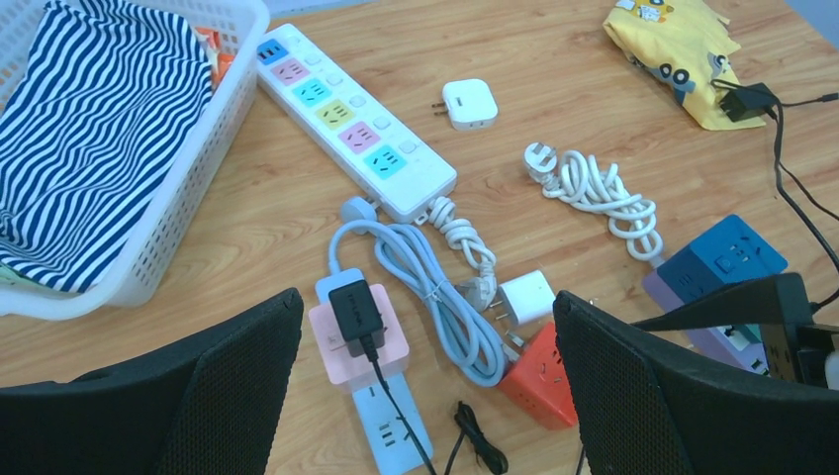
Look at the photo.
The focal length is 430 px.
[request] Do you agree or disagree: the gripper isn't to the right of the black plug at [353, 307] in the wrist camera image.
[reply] Disagree.
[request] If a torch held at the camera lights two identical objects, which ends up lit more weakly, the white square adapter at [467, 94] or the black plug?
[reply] The white square adapter.
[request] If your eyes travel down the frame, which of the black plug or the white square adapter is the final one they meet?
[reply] The black plug.
